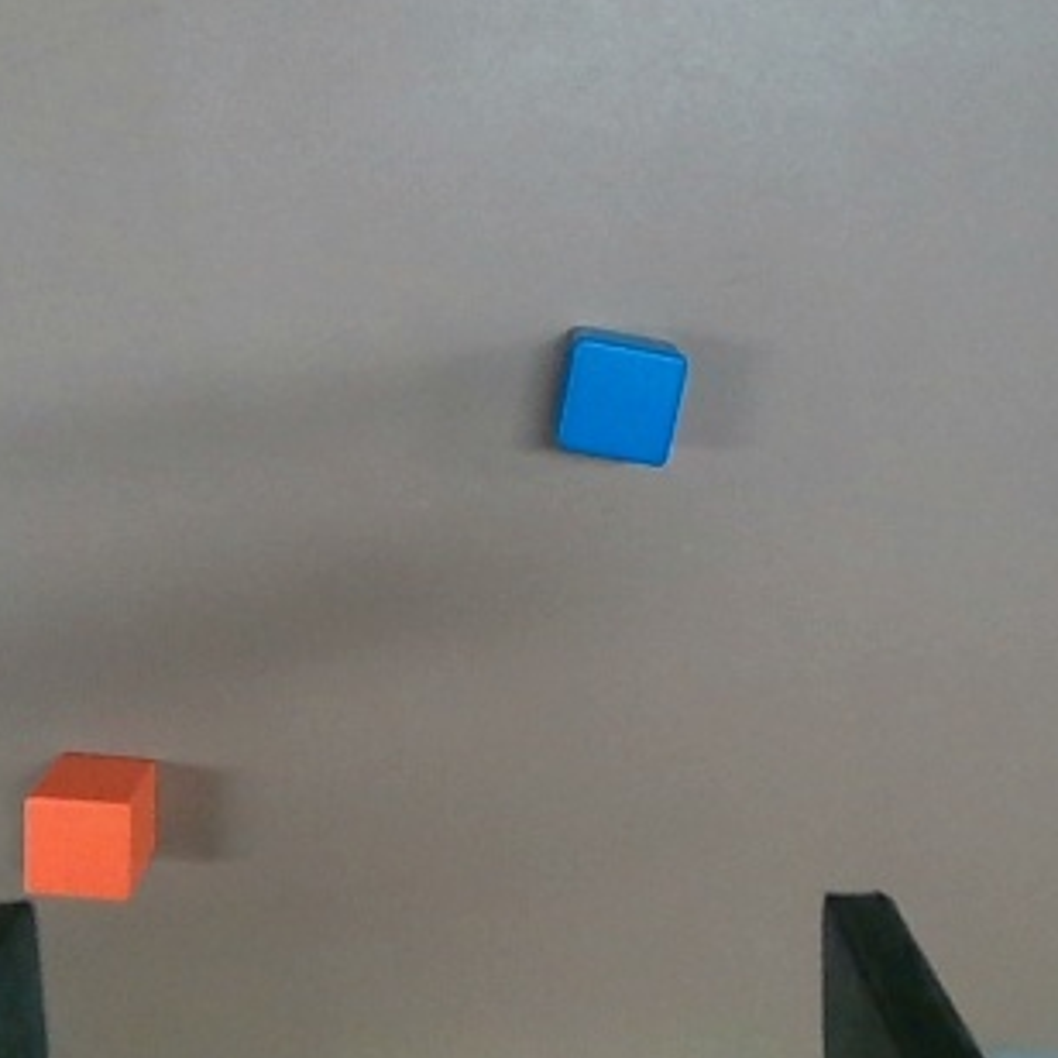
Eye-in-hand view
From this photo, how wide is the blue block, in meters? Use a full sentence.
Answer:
Width-wise, the blue block comes in at 0.049 metres.
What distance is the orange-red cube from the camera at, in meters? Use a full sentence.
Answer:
The image puts the orange-red cube at a depth of 0.616 metres.
